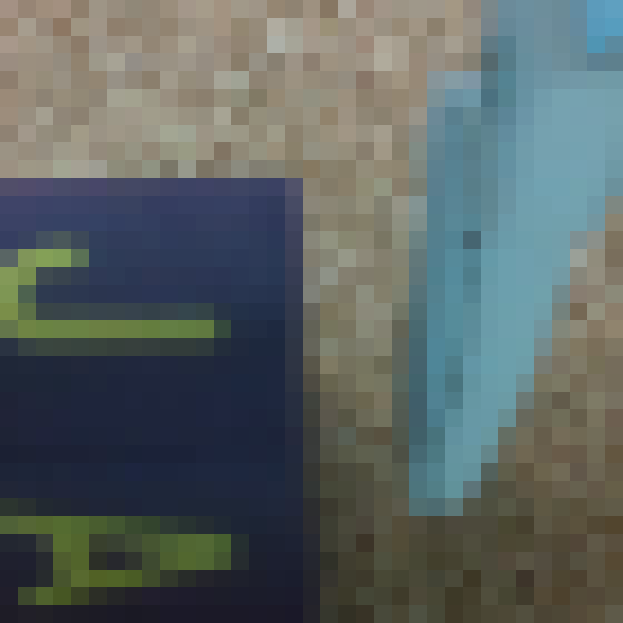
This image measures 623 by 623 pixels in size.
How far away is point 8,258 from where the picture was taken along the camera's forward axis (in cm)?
17.2

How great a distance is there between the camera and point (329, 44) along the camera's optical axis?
0.235m

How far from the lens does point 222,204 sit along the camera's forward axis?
17.3 cm

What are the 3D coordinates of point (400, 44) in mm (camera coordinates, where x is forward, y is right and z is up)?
(234, 11, 33)

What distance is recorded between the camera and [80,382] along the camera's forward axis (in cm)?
16.4

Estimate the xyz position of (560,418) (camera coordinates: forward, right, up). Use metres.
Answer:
(0.198, 0.026, -0.011)

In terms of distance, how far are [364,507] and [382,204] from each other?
0.136ft

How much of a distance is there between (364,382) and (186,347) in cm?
4.2

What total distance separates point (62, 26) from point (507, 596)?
0.099 metres

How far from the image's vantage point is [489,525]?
19.1 cm

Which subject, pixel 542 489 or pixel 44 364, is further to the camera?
pixel 542 489

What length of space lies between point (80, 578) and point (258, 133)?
2.80 inches

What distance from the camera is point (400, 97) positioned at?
229 mm

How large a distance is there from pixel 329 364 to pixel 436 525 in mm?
24

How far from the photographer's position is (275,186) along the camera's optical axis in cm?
17.4

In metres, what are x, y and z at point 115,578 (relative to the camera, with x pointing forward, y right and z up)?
(0.176, -0.019, -0.025)

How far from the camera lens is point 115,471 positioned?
0.528 feet

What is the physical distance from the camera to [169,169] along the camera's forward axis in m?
0.225
